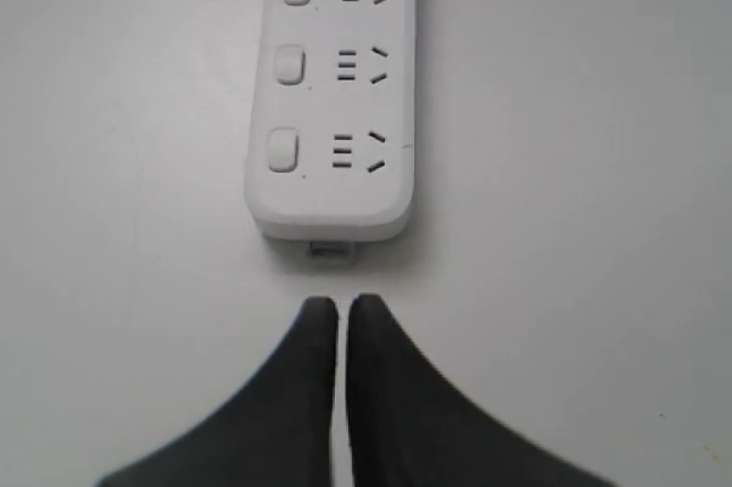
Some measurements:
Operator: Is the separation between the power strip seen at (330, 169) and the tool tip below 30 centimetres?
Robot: Yes
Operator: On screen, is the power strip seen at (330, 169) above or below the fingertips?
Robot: Above
